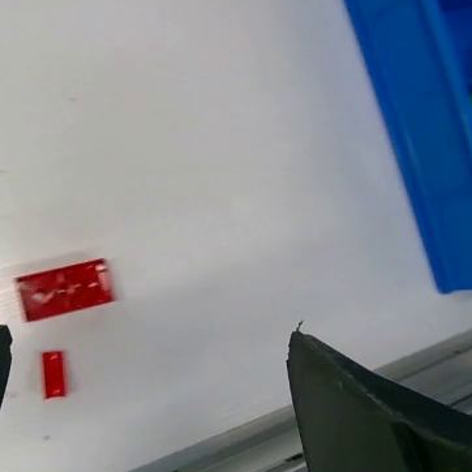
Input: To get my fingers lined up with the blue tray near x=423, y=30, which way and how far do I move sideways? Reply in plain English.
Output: Roughly 19.9cm right for the blue tray.
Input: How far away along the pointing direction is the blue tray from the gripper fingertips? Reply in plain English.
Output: Something like 31.5cm.
